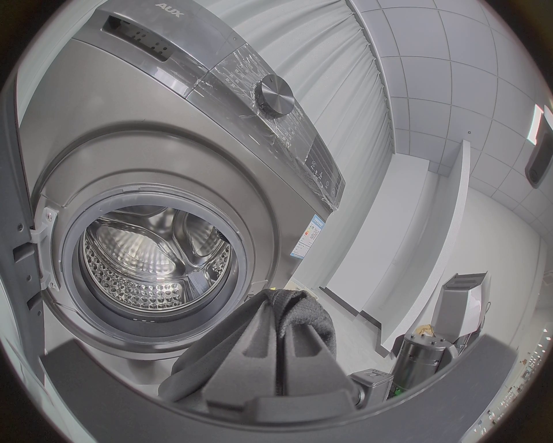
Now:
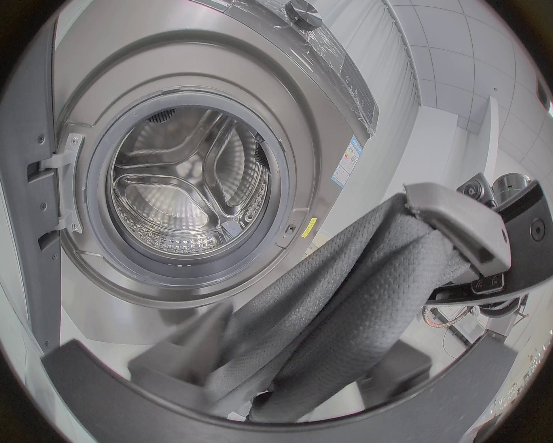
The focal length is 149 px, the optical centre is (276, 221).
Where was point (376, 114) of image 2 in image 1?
[341, 189]
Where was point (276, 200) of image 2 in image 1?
[234, 276]
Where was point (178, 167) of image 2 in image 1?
[150, 218]
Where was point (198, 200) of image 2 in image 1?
[166, 250]
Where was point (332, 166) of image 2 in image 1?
[291, 245]
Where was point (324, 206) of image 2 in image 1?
[283, 276]
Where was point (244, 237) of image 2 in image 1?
[207, 298]
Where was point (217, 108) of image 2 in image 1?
[176, 208]
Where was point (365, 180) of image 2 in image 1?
[337, 225]
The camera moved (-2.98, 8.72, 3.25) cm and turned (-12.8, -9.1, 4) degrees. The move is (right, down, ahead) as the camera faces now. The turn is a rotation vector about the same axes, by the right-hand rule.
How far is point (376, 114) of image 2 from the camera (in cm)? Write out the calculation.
Same point in image 1: (341, 189)
Lens distortion: too large to triangulate
Depth by eye ≈ 27.5 cm
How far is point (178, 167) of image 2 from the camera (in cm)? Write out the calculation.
Same point in image 1: (150, 218)
Lens distortion: too large to triangulate
Depth by eye ≈ 38.0 cm
